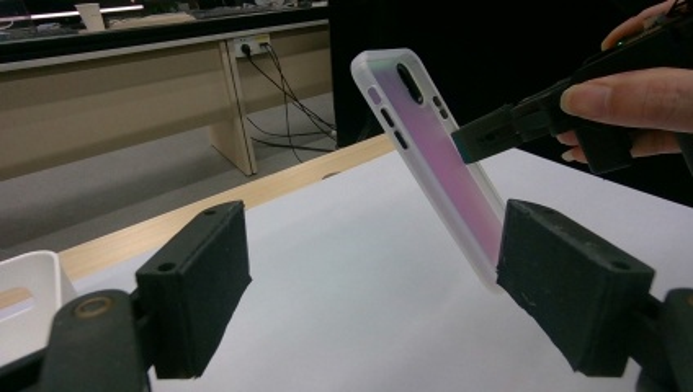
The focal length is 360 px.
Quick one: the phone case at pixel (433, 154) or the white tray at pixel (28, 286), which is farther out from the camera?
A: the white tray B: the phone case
A
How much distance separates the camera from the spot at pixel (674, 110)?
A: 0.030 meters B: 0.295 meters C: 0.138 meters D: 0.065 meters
C
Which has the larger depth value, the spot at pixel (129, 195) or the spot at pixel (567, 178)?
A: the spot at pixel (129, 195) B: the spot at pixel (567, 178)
A
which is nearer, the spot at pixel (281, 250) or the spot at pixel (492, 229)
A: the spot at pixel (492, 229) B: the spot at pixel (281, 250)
A
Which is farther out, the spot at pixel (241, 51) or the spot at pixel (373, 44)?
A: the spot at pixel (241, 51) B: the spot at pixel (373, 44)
A
